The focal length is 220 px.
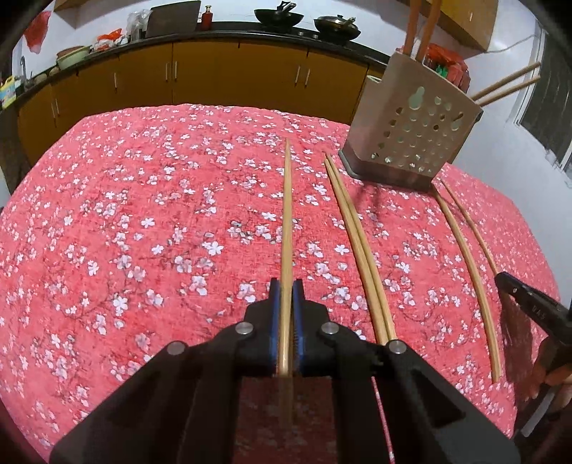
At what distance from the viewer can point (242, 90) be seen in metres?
1.071

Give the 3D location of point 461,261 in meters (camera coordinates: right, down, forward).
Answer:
(0.192, 0.031, 0.181)

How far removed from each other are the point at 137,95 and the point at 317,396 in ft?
5.146

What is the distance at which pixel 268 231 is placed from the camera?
0.157 metres

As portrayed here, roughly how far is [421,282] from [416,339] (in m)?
0.051

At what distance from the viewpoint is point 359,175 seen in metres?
0.226

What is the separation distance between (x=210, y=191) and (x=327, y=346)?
0.481ft

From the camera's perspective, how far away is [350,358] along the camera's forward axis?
0.062m

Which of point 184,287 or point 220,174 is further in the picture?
point 220,174

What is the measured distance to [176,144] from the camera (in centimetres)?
20.8

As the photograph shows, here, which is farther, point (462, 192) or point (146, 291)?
point (462, 192)

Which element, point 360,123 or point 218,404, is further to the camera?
point 360,123

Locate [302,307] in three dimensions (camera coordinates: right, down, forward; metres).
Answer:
(0.008, 0.033, 0.094)

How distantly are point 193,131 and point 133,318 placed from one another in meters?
0.220

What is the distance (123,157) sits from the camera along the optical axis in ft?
0.596

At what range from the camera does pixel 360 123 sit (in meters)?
0.201

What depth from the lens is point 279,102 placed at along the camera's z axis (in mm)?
1161
